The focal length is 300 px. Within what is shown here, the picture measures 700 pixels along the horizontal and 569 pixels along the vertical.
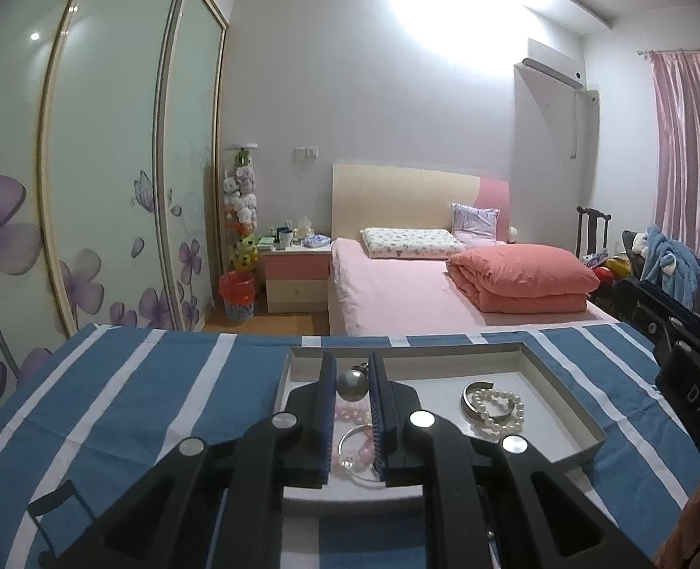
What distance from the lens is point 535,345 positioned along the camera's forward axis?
1.411ft

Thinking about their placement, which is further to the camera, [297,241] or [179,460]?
[297,241]

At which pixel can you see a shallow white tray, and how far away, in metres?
[569,396], 0.267 metres

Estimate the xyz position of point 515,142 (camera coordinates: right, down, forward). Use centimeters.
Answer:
(142.0, -123.2, 213.1)

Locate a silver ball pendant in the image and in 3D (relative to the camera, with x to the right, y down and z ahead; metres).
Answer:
(352,384), at (0.001, 0.040, 0.116)

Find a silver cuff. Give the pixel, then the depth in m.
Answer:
[470,392], 0.328 m

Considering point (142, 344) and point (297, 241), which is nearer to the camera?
point (142, 344)

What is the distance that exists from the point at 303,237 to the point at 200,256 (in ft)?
2.36

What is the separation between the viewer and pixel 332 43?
5.770ft

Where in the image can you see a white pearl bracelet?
[497, 408]

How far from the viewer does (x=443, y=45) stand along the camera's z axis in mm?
1804

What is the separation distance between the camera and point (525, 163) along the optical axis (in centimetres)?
220.0

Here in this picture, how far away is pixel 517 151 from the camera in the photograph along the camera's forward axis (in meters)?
2.16

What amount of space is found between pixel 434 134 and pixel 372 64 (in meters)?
0.73

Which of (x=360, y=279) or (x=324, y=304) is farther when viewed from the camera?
(x=324, y=304)

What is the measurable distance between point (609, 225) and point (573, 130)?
3.295 feet

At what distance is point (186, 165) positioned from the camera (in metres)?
1.51

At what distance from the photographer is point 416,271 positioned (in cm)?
165.9

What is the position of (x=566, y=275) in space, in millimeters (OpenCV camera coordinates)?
(1000, -46, 1148)

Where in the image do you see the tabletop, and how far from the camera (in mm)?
(131, 401), 272 mm

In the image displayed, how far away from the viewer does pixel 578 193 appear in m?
2.33

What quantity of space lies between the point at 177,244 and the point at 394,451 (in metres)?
1.72
